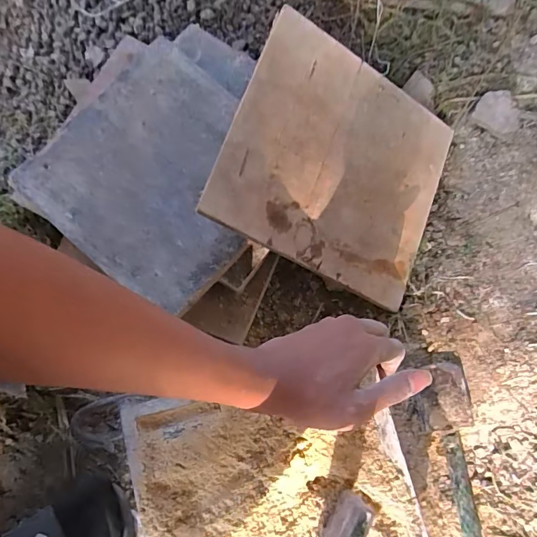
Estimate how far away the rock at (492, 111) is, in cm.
54.4
